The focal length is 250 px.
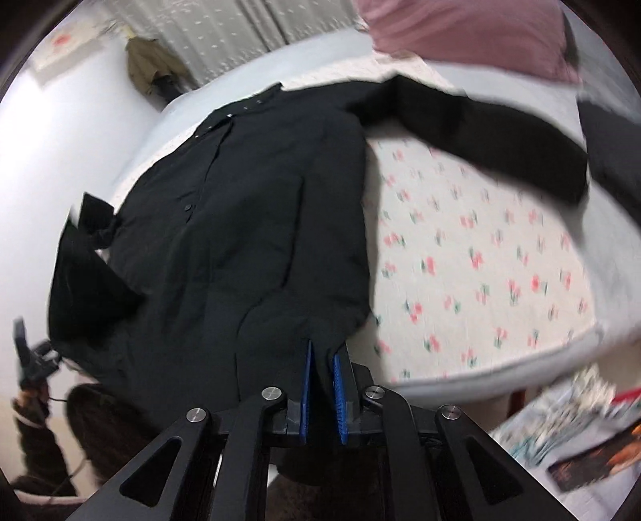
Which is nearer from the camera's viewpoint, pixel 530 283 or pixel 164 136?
pixel 530 283

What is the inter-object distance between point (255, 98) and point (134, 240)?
434 millimetres

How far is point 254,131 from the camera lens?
0.36m

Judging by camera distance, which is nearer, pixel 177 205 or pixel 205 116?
pixel 177 205

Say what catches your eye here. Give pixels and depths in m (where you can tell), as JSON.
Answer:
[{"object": "jacket", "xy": [248, 224]}, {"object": "hanging olive garment", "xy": [148, 64]}, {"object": "sleeve", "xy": [480, 128], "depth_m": 0.165}]

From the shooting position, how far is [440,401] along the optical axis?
0.14 metres

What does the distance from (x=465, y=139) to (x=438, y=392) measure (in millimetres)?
245

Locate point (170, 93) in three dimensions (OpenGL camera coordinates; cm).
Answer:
(-163.3, 196.5, -166.3)

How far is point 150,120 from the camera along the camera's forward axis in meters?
1.66

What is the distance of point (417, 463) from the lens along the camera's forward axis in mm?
43

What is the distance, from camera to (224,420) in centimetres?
6.4

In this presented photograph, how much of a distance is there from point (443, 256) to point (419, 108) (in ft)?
0.59

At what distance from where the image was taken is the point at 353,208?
0.21 meters

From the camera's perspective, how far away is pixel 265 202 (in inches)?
9.87

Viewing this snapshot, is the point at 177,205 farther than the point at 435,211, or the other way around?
the point at 177,205

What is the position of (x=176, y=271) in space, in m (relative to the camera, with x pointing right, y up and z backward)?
(-0.161, 0.006, -0.236)

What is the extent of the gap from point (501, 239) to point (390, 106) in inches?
8.27

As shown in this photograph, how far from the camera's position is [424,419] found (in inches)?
2.50
